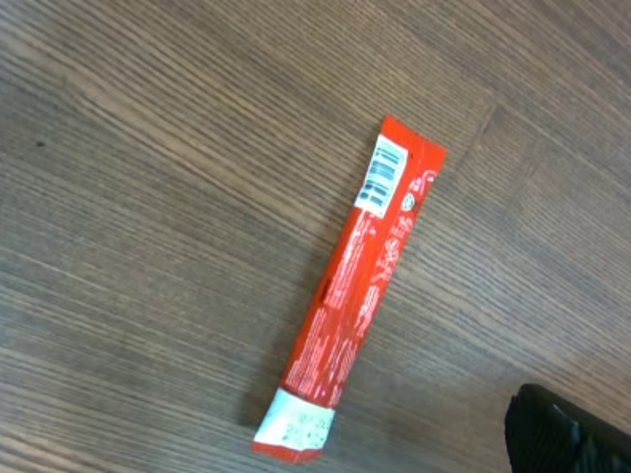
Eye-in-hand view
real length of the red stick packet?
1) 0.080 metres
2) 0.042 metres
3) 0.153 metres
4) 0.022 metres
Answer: 3
